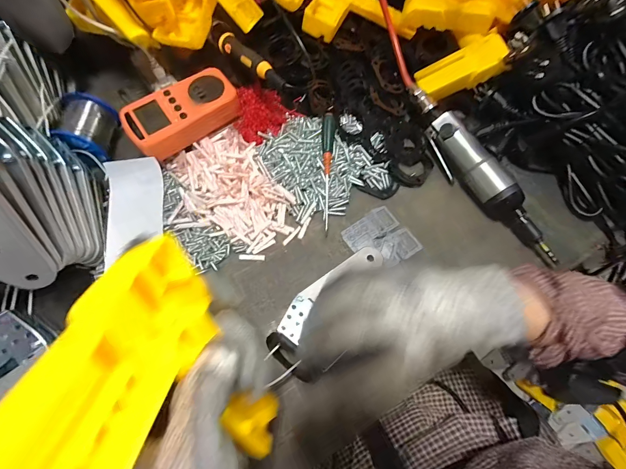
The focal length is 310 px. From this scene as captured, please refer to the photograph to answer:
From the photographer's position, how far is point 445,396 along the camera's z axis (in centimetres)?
46.9

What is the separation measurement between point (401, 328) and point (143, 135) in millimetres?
326

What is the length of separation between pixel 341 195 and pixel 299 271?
4.23 inches

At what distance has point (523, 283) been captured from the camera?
0.259m

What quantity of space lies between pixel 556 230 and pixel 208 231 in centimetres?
41.2

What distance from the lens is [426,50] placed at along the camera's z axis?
0.433m

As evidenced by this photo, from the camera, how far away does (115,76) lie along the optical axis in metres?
0.448

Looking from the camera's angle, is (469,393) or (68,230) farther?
(469,393)

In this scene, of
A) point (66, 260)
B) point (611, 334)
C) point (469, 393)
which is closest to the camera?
point (611, 334)

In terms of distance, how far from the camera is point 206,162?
0.365m

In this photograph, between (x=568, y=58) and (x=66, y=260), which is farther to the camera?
(x=568, y=58)

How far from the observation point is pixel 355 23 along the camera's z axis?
1.452 ft

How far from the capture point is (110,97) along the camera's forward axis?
429mm

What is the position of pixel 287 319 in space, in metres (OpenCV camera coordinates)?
(-0.025, 0.083, 0.302)

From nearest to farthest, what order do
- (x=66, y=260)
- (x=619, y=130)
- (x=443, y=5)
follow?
(x=66, y=260), (x=619, y=130), (x=443, y=5)

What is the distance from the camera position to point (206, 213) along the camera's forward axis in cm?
35.5

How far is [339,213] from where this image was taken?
0.375 m

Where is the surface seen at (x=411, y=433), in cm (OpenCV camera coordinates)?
(13.3, 26.8, 41.8)

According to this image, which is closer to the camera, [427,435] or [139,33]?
[139,33]

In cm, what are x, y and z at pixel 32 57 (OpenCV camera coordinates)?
(-31.8, -20.1, 34.7)

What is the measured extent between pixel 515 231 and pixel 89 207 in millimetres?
486

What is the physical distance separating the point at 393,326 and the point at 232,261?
8.55 inches

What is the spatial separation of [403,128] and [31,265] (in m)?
0.417
